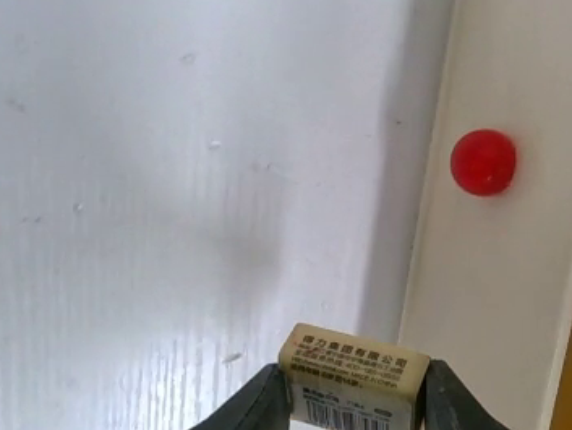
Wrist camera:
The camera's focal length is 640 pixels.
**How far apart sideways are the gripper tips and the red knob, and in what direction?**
Right: 3.4 centimeters

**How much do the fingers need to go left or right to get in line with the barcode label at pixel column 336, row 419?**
Left: 0.5 centimeters

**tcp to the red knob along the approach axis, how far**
Around 6.2 centimeters

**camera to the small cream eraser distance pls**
Around 13.2 centimeters

